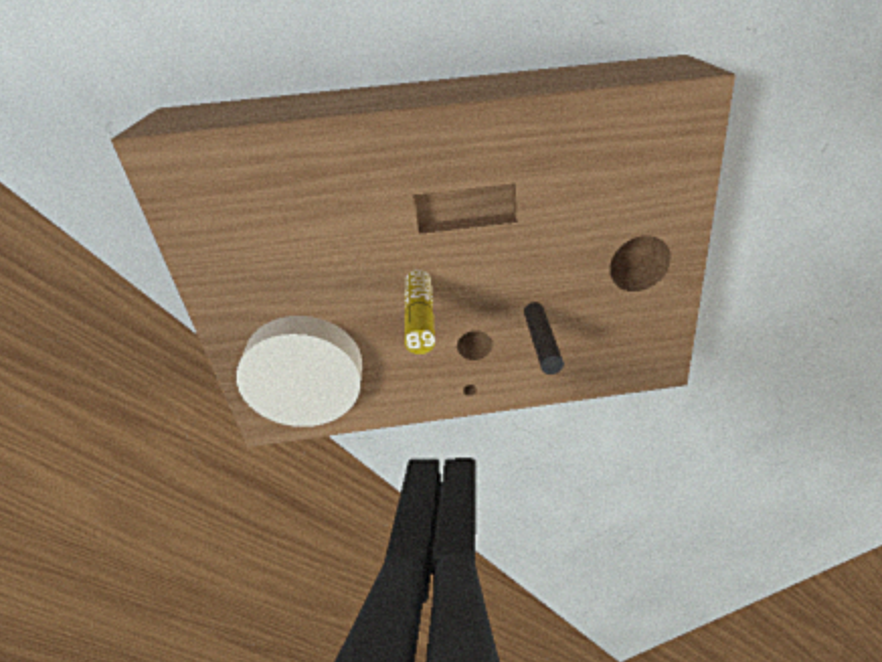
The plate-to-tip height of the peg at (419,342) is 32 millimetres.
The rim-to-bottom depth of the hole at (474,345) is 10 millimetres.
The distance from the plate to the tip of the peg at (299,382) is 10 millimetres.
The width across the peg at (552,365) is 7 millimetres.
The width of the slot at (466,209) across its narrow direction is 12 millimetres.
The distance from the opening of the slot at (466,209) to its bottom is 7 millimetres.
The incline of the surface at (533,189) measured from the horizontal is 0°.
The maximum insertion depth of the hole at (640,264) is 16 millimetres.
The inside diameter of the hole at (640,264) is 20 millimetres.
